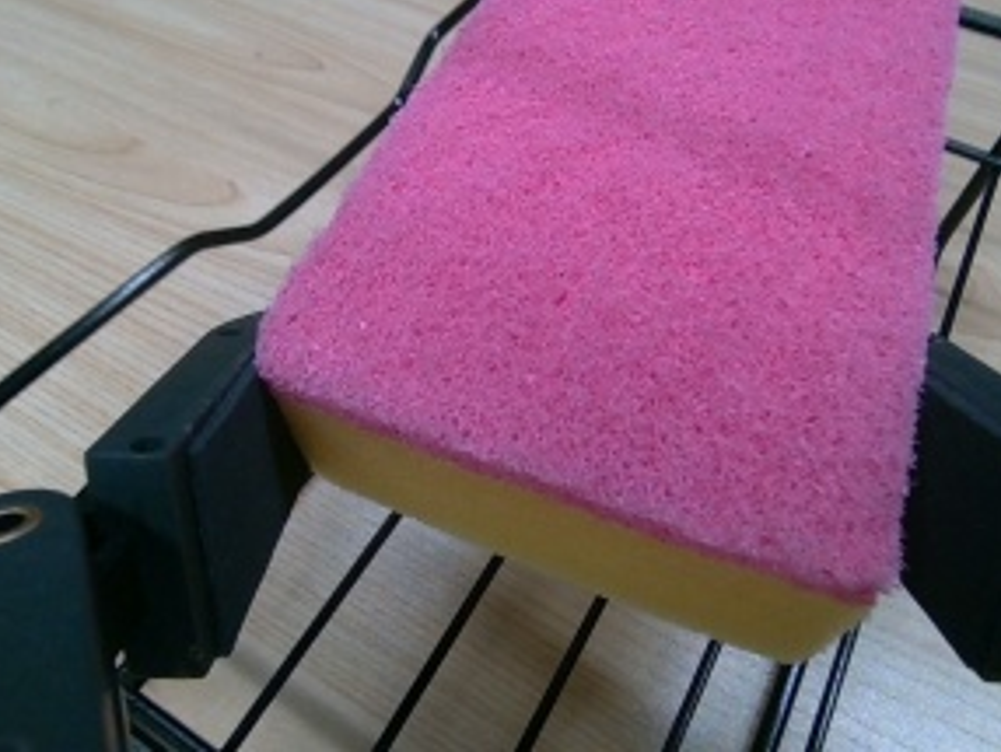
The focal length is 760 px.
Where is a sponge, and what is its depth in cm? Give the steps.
Pixel: (593, 337)
Endpoints: (327, 233), (928, 306)
Span in the image = sqrt((928 - 327)^2 + (306 - 233)^2) = 605 px
Actual span: about 6.5 cm
Distance from the camera = focal length * actual span / span in the image = 760 * 6.5 / 605 = 8.2 cm
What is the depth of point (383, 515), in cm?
16.2
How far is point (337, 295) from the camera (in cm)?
8.2
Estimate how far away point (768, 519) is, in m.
0.07
